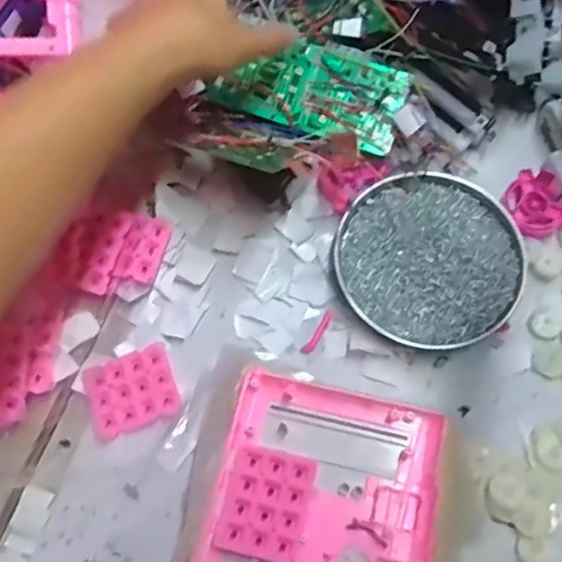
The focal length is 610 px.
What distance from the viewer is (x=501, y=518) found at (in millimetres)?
398

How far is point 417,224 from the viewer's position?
452 millimetres

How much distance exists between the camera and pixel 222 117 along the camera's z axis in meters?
0.465

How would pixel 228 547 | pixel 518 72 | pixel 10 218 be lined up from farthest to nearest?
pixel 518 72 → pixel 228 547 → pixel 10 218

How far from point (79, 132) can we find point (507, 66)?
12.76 inches

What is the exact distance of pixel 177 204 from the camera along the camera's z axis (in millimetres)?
489

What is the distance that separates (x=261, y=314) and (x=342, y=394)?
89 mm

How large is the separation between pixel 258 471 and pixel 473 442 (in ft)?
0.483

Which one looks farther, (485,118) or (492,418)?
(485,118)

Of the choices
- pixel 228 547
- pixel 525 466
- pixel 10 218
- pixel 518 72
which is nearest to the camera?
pixel 10 218

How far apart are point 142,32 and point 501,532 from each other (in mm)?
373

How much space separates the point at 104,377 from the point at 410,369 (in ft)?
0.708

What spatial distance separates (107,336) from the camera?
45.9cm

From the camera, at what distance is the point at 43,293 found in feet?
1.371

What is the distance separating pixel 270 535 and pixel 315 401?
0.278ft

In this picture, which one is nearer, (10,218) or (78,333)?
(10,218)

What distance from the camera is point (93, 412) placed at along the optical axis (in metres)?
0.433

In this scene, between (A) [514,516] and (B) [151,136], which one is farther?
(B) [151,136]

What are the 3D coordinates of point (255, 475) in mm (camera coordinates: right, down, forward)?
(-16, 120, 387)

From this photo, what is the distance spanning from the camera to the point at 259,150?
428 millimetres

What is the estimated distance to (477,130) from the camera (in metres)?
0.472

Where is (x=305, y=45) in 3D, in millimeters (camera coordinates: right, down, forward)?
(19, -184, 472)

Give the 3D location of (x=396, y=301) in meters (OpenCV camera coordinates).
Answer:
(0.085, 0.015, 0.447)
